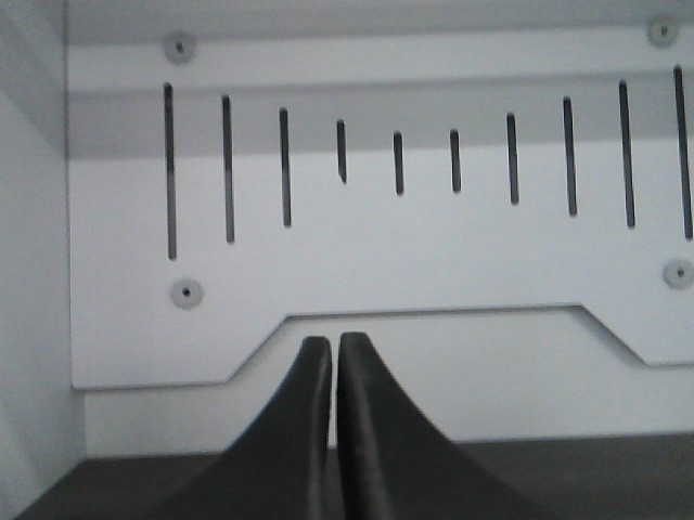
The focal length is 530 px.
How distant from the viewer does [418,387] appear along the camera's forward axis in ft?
3.13

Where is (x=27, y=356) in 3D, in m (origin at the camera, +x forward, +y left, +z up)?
(0.787, 0.445, -0.175)

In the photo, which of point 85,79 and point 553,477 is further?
point 85,79

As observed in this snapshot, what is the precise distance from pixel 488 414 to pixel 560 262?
295mm

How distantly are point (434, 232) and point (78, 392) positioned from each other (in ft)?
2.20

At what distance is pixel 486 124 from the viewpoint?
0.93 metres

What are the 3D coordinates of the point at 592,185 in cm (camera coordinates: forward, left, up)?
(92.7, -44.4, 8.7)

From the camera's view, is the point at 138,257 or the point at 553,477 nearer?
the point at 553,477

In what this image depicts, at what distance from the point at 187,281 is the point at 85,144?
290 mm

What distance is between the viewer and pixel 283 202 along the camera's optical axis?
3.037 ft

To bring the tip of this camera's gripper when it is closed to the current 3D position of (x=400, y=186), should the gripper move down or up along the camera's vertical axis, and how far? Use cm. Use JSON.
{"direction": "up", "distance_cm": 11.7}

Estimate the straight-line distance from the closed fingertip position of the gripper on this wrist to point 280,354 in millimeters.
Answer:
853

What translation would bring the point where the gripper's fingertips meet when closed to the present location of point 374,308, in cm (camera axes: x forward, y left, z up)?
(80.9, -7.0, -9.4)

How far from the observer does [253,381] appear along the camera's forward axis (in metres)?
0.95

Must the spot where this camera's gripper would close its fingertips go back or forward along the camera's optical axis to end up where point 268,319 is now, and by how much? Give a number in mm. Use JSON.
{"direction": "forward", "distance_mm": 805}

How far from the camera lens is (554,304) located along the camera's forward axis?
3.056 feet

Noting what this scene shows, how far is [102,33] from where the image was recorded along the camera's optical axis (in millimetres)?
927

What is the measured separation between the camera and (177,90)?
927mm

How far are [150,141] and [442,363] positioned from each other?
25.22 inches

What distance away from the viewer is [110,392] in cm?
94.6

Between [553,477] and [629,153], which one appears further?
[629,153]

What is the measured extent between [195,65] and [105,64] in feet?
0.50

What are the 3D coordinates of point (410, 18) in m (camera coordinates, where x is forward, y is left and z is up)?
(0.938, -0.133, 0.379)

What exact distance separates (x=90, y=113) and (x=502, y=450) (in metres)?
0.90

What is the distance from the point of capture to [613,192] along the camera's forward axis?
927 millimetres
